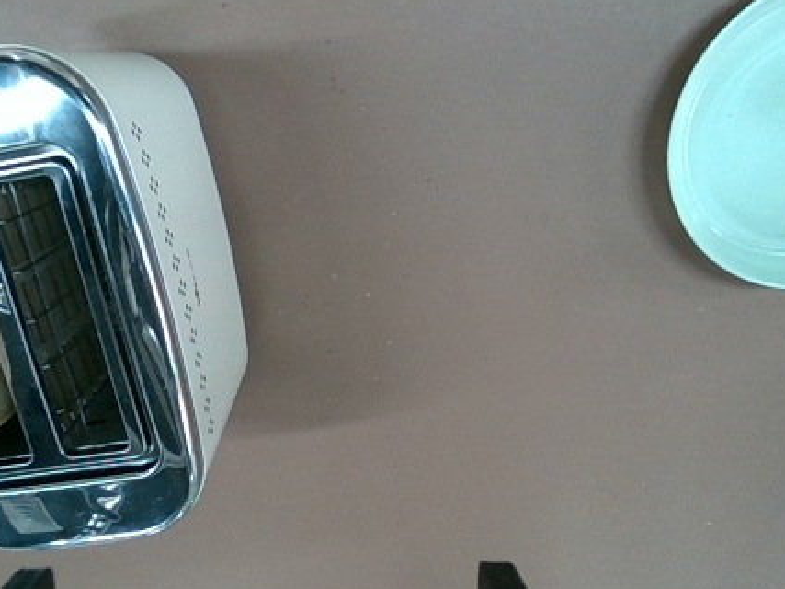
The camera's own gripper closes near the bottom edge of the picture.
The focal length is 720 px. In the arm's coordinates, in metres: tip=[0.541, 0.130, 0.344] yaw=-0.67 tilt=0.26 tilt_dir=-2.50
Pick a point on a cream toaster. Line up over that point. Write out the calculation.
Cream toaster: pixel (166, 265)
Where the gripper would land: (335, 227)
Gap right in the image ≈ -0.073 m
Gap up in the image ≈ 0.021 m (measured parallel to the ground, though from here the point appears below the landing spot)
Image right, in the arm's axes = (cos(yaw), sin(yaw)) = (cos(-0.67), sin(-0.67)) = (0.784, -0.621)
Image up, in the arm's axes = (-sin(yaw), cos(yaw)) = (0.621, 0.784)
Move = gap right * image right + gap up * image up = -0.073 * (0.784, -0.621) + 0.021 * (0.621, 0.784) = (-0.044, 0.062) m
Goal = tip + move = (0.541, 0.130) + (-0.044, 0.062) = (0.497, 0.192) m
Distance to move = sqrt((-0.044)^2 + 0.062^2) = 0.076 m
Already lined up (within 0.02 m)? 0.076 >= 0.02, so no
